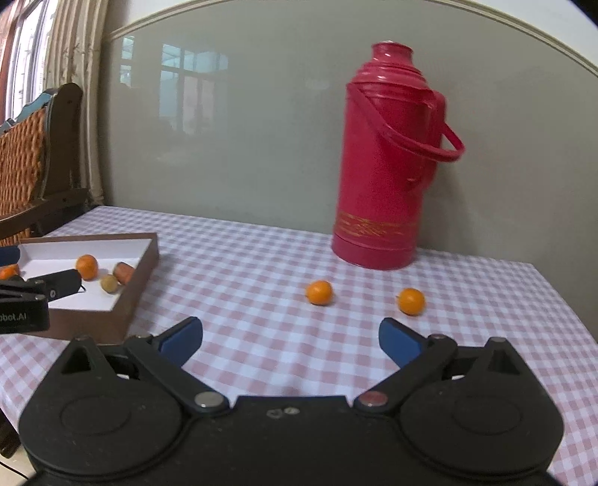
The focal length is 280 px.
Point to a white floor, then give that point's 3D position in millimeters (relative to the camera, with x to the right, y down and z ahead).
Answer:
(92, 298), at (-275, 63, 309)

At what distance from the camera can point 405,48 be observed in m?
0.323

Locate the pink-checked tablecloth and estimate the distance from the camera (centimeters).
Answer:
[262, 269], 42.0 centimeters

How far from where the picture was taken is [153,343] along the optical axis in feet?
0.291

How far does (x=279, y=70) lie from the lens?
1.585 feet

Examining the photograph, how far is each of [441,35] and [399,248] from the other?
44.4 centimetres

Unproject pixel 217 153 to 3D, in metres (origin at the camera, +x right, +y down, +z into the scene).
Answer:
(-0.170, -0.228, 0.591)

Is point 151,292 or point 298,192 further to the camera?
point 298,192

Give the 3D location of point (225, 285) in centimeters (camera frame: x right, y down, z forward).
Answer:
(-9.1, 4.3, 37.4)

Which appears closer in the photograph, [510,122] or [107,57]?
[510,122]

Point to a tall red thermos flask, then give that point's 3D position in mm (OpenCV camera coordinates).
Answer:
(385, 161), at (134, -132, 369)

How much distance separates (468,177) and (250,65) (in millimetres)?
507

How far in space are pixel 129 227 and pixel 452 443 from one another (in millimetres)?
656

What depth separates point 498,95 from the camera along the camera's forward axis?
1.229 feet

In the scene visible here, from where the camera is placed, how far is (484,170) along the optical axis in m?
0.447

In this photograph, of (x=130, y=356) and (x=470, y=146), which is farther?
(x=470, y=146)

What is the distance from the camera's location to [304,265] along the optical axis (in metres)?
0.436

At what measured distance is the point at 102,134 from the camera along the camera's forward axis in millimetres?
653

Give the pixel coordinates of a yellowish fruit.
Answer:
(109, 283)

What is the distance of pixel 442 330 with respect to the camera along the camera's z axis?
29.7cm

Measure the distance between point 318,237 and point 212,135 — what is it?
334 millimetres
